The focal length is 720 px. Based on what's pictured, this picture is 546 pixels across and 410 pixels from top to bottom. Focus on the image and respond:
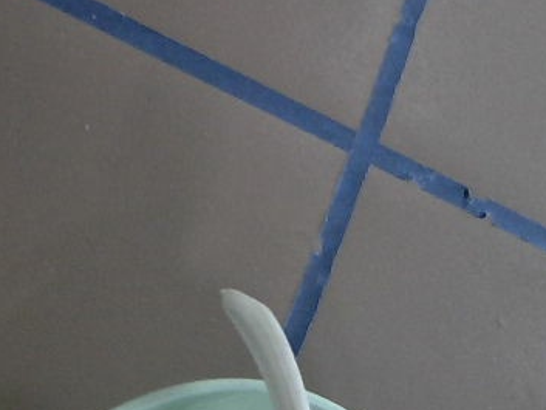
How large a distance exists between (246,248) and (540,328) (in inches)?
5.04

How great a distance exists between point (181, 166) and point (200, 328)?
0.190ft

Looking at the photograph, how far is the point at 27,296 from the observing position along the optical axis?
23.7 cm

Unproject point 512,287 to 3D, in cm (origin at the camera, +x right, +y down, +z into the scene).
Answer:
(9.7, 3.3, 29.6)

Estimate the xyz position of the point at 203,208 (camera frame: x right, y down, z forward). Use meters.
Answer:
(-0.025, 0.001, 0.260)

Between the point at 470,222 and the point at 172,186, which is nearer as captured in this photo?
the point at 172,186

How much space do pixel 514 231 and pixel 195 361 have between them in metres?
0.142

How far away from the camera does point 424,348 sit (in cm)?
27.9

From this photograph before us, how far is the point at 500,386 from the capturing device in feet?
0.942

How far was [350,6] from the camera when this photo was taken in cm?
29.1

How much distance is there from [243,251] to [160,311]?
0.120 feet

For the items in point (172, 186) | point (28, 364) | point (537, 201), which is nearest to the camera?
point (28, 364)

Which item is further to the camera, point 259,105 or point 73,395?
point 259,105

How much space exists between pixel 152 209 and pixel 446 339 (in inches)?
4.88

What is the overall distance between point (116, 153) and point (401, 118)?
11.5 cm

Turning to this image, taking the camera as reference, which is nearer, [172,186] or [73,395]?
[73,395]

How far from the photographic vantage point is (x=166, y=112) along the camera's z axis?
0.854 ft

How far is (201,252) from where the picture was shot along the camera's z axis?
257mm

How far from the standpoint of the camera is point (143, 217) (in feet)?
0.828

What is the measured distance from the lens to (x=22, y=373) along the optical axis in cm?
23.3

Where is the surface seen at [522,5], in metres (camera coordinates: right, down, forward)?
(0.112, -0.090, 0.319)

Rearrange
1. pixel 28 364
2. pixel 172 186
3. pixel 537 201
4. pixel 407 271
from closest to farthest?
pixel 28 364 → pixel 172 186 → pixel 407 271 → pixel 537 201

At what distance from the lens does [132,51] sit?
0.260m
